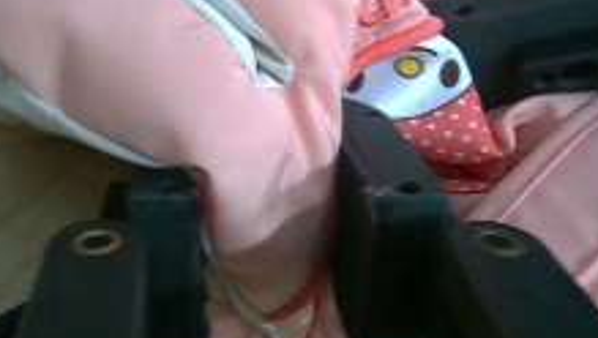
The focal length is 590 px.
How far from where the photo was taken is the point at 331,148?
8.5 centimetres

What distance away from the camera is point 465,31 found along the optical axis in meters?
0.090

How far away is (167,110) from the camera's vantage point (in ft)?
0.239

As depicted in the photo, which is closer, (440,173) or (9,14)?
(9,14)

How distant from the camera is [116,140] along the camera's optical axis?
0.075 meters

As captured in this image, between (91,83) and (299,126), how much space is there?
0.094 feet

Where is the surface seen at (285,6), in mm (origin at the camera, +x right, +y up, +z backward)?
(-2, 21, -78)

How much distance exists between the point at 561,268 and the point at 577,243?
0.057 feet

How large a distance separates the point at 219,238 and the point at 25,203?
1.80 inches

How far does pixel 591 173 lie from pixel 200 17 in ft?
0.188

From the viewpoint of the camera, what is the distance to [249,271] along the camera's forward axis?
8.8 cm

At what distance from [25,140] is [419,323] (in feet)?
0.254

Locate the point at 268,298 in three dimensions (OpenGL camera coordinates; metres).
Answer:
(-0.005, -0.020, -0.092)

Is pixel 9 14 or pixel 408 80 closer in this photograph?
pixel 9 14

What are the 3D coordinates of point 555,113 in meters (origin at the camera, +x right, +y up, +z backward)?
(0.037, 0.008, -0.093)

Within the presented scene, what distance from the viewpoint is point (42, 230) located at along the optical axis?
0.106 meters

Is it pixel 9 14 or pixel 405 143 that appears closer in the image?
pixel 9 14

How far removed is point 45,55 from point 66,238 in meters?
0.022

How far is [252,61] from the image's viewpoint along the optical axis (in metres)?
0.079

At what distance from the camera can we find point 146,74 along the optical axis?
0.232ft

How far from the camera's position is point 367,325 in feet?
0.267
